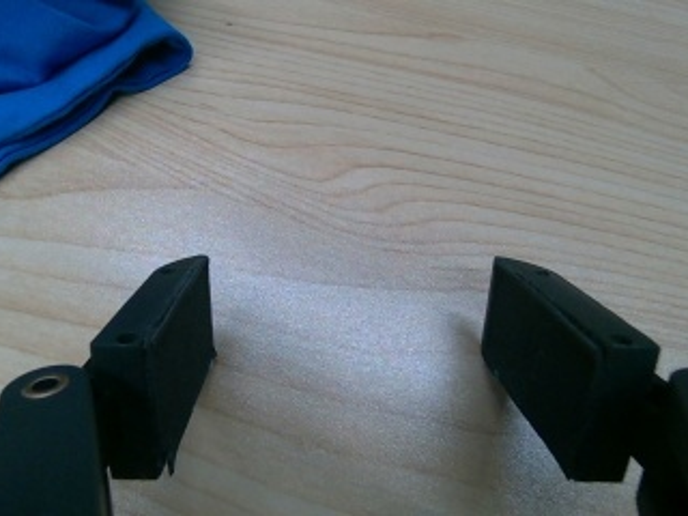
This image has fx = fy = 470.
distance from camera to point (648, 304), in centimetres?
12 cm
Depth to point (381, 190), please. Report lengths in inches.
5 in
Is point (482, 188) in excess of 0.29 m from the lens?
no
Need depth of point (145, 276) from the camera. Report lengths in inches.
4 in
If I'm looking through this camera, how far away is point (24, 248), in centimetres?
11 cm
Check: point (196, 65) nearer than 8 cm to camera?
no
